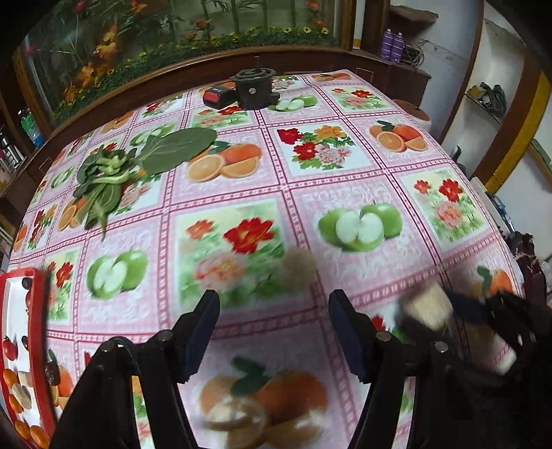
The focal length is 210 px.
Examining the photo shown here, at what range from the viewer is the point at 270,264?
0.16 metres

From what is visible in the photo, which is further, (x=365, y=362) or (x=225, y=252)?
(x=225, y=252)

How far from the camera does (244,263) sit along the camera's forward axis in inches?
6.50

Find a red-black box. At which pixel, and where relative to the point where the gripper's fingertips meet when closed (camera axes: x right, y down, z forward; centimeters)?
(219, 97), offset (-8.8, -26.6, 15.5)

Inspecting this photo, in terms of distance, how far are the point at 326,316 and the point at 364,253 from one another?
6.3cm

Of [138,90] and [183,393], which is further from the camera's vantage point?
[138,90]

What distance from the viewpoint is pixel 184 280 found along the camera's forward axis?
15.8 cm

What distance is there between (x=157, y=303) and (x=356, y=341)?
0.15 metres

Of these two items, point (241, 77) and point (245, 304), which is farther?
point (241, 77)

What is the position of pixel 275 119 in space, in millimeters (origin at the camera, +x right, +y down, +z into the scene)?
(4, -172, 275)

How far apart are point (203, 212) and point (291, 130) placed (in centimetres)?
16.5

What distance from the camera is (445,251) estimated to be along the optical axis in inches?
6.12

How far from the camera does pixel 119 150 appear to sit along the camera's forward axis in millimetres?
249

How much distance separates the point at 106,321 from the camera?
0.14m

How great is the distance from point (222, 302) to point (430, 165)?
0.934 ft

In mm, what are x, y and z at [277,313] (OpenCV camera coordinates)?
(3, 54, 145)

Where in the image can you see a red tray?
(36, 345)

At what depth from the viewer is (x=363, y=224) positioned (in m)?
0.18

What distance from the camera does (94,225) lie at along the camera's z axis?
192mm
